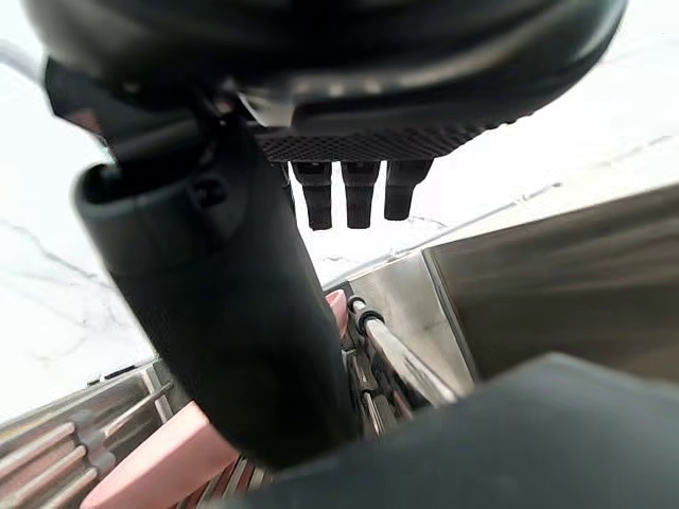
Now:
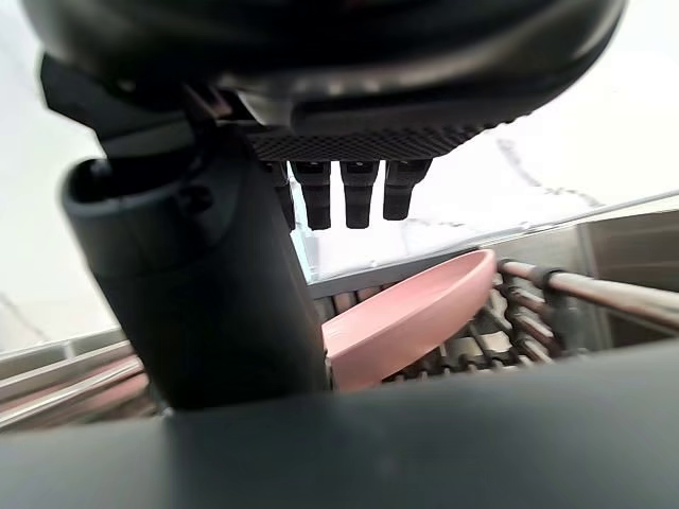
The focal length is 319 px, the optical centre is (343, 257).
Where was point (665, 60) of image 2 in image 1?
hidden
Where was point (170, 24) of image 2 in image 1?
on the gripper
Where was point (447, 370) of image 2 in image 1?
hidden
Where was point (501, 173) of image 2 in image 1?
hidden
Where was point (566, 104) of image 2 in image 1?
hidden
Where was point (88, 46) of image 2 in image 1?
on the gripper
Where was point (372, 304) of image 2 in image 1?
hidden
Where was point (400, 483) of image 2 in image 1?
out of view
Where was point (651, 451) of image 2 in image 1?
out of view
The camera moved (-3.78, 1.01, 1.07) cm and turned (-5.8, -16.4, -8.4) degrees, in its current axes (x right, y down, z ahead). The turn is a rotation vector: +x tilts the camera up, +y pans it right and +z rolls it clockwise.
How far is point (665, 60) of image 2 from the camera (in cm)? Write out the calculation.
Same point in image 1: hidden, so can't triangulate
Depth ~ 37.0 cm
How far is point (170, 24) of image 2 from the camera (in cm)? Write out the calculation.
Same point in image 1: it moves with the camera, so can't triangulate
Depth ~ 4.1 cm
